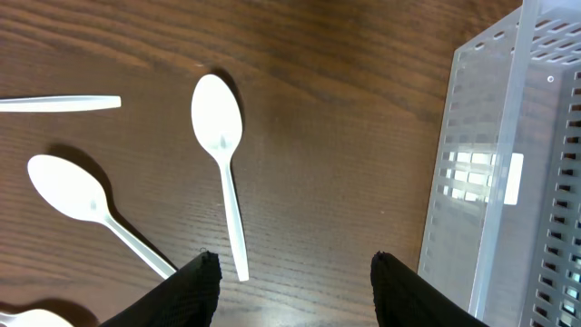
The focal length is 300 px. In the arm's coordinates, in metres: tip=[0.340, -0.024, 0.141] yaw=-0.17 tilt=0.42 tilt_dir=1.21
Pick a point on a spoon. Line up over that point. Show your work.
Spoon: at (216, 119)
Going straight down, the gripper lands at: (276, 196)
Error right in the picture: about -0.047 m
Error up in the picture: about 0.062 m
Picture right, in the arm's axes = (cos(yaw), sin(yaw)) = (cos(-0.17), sin(-0.17)) = (0.986, -0.169)
Picture up, in the arm's axes = (-sin(yaw), cos(yaw)) = (0.169, 0.986)
Move = error right * picture right + error up * picture up = -0.047 * (0.986, -0.169) + 0.062 * (0.169, 0.986) = (-0.036, 0.069) m
New position = tip + move = (0.340, -0.024) + (-0.036, 0.069) = (0.304, 0.045) m
Distance to move = sqrt((-0.036)^2 + 0.069^2) = 0.078 m
Already lined up (within 0.02 m)? 0.078 >= 0.02, so no
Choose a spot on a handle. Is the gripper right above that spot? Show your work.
Handle: at (231, 203)
Going straight down, the gripper lands at: (276, 196)
Error right in the picture: about -0.037 m
Error up in the picture: about -0.006 m
Picture right, in the arm's axes = (cos(yaw), sin(yaw)) = (cos(-0.17), sin(-0.17)) = (0.986, -0.169)
Picture up, in the arm's axes = (-sin(yaw), cos(yaw)) = (0.169, 0.986)
Move = error right * picture right + error up * picture up = -0.037 * (0.986, -0.169) + (-0.006) * (0.169, 0.986) = (-0.037, 0.000) m
New position = tip + move = (0.340, -0.024) + (-0.037, 0.000) = (0.303, -0.024) m
Distance to move = sqrt((-0.037)^2 + 0.000^2) = 0.037 m
Lined up (within 0.02 m)? 0.037 >= 0.02, so no
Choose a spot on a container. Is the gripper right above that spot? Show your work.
Container: at (501, 254)
Going straight down, the gripper lands at: (276, 196)
Error right in the picture: about 0.203 m
Error up in the picture: about -0.053 m
Picture right, in the arm's axes = (cos(yaw), sin(yaw)) = (cos(-0.17), sin(-0.17)) = (0.986, -0.169)
Picture up, in the arm's axes = (-sin(yaw), cos(yaw)) = (0.169, 0.986)
Move = error right * picture right + error up * picture up = 0.203 * (0.986, -0.169) + (-0.053) * (0.169, 0.986) = (0.191, -0.087) m
New position = tip + move = (0.340, -0.024) + (0.191, -0.087) = (0.531, -0.111) m
Distance to move = sqrt(0.191^2 + (-0.087)^2) = 0.210 m
Lined up (within 0.02 m)? 0.210 >= 0.02, so no
